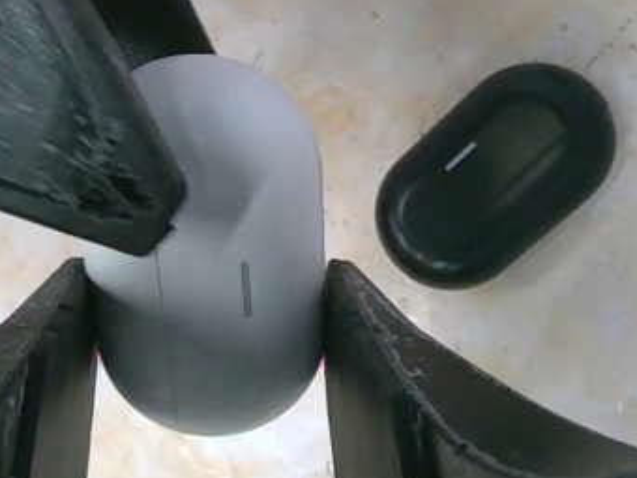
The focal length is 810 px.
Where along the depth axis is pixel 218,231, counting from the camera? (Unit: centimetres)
11.9 cm
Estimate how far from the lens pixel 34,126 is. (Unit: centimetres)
9.7 cm
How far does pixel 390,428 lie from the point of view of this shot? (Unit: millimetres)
95 mm
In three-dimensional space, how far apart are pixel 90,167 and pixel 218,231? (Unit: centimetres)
2.5 cm
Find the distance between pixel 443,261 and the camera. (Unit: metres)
0.212 m
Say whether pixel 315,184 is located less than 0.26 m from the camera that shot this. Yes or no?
Yes
